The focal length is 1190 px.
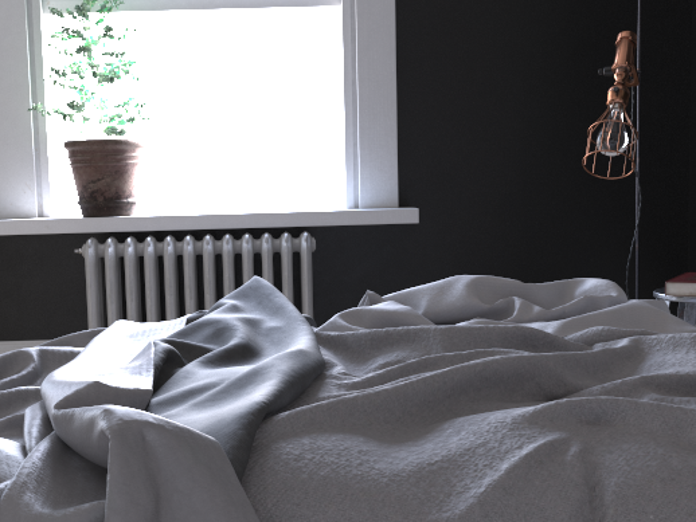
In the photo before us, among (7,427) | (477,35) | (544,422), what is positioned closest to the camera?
(544,422)

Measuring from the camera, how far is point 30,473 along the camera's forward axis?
1.56m

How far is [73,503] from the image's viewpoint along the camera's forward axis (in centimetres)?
153

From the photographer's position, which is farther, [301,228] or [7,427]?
[301,228]

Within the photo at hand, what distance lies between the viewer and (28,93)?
5.38 metres

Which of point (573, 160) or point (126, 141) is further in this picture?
point (573, 160)

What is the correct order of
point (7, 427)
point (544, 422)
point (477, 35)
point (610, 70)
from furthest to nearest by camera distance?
point (477, 35) → point (610, 70) → point (7, 427) → point (544, 422)

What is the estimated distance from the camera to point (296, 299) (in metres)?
5.68

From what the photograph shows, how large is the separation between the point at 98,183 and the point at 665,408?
3.83 metres

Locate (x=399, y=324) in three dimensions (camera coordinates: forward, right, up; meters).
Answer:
(2.84, 0.12, -0.15)

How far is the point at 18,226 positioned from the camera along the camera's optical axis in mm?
5269

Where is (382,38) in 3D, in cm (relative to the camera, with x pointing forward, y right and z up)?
(548, 15, 101)

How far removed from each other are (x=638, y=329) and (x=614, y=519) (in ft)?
3.41

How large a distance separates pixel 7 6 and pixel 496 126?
7.57ft

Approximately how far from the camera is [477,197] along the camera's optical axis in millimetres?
5698

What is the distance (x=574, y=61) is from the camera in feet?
18.7

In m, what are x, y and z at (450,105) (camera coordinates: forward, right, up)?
(5.66, 0.48, 0.73)

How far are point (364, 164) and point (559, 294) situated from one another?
2644 millimetres

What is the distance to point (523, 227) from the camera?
5.72 meters

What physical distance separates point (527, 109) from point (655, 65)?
0.63 meters

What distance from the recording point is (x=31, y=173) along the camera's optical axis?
5409 mm

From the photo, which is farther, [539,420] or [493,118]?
[493,118]

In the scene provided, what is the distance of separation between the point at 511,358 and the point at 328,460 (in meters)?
0.55
